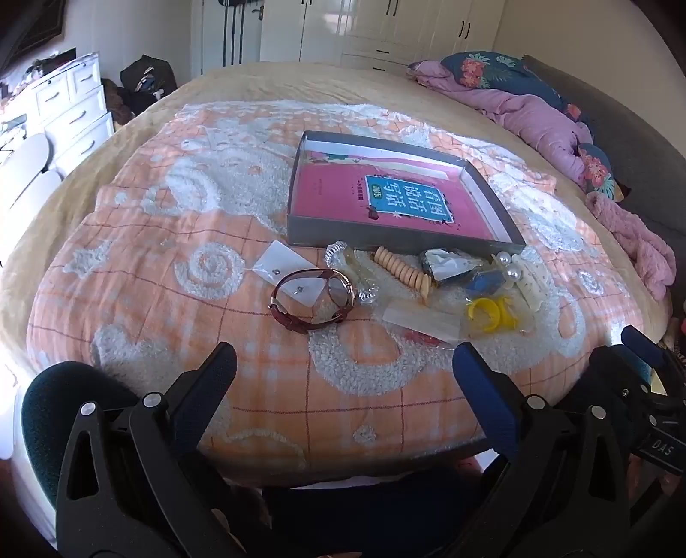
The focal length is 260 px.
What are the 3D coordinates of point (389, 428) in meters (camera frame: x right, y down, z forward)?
(0.037, 0.123, 0.183)

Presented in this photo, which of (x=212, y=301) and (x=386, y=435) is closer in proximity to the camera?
(x=386, y=435)

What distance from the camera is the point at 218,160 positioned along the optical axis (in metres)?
0.362

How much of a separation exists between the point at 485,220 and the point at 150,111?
3.025ft

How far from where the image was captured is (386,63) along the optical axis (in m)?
2.001

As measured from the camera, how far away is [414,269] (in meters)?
0.257

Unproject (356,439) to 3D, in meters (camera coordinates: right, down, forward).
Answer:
(0.010, 0.128, 0.176)

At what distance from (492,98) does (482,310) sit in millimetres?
1365

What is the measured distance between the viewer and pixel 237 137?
0.414 metres

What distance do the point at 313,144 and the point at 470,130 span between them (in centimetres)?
65.8

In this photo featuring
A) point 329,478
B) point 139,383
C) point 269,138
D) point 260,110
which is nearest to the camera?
point 139,383

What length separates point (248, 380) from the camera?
18.2 centimetres

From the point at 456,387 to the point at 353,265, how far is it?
0.147m

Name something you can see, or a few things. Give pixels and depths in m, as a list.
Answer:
- small white card (283,263): 0.236 m
- dark red watch (311,301): 0.229 m

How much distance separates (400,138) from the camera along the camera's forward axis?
511 mm

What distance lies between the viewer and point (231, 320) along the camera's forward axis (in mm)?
205

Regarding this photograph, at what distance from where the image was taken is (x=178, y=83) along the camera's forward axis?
194.6cm

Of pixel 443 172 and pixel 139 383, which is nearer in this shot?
pixel 139 383
